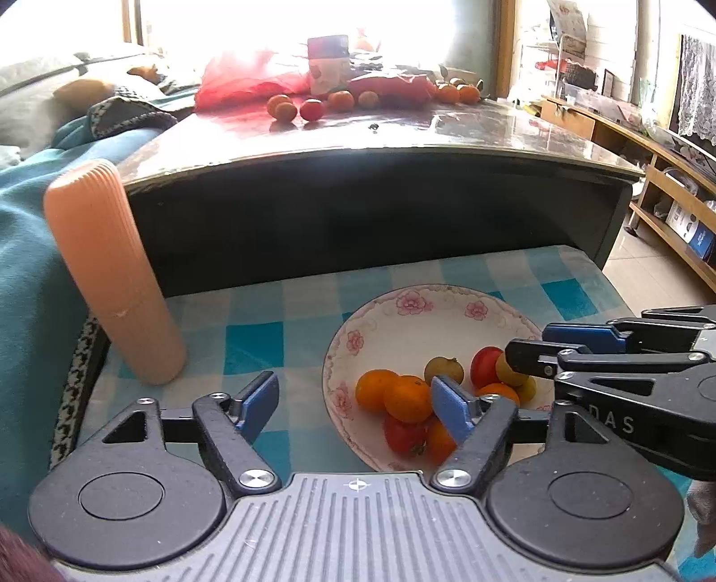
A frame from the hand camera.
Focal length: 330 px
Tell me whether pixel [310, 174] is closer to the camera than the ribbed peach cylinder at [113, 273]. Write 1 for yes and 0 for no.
0

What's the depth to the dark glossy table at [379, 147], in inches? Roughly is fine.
10 in.

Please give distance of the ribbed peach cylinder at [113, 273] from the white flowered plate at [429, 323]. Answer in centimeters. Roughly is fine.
24 cm.

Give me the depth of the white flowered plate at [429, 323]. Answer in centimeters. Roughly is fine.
28 cm.

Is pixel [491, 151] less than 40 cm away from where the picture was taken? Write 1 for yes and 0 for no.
1

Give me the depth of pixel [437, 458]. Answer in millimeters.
181 mm.

